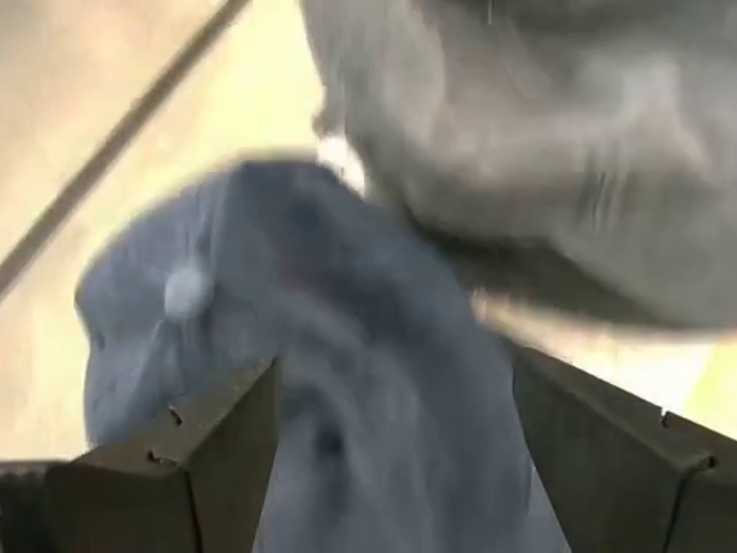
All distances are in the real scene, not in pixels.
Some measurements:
The straight-line distance between pixel x=272, y=329 and pixel x=232, y=490 is 10.4 centimetres.
Of pixel x=690, y=89 and pixel x=232, y=490, the camera is closer to pixel x=232, y=490.
The distance between the lens and pixel x=272, y=329 is 17.7 centimetres.
The distance from the camera to pixel x=710, y=307 comes out to 22.1 centimetres.
Pixel x=118, y=264 has a depth from the camera of 19.6 centimetres.
distance from pixel x=209, y=249 to pixel x=118, y=264 is roughly 4.4 centimetres
The estimated depth of pixel x=209, y=249 from the camera is 18.2 centimetres.
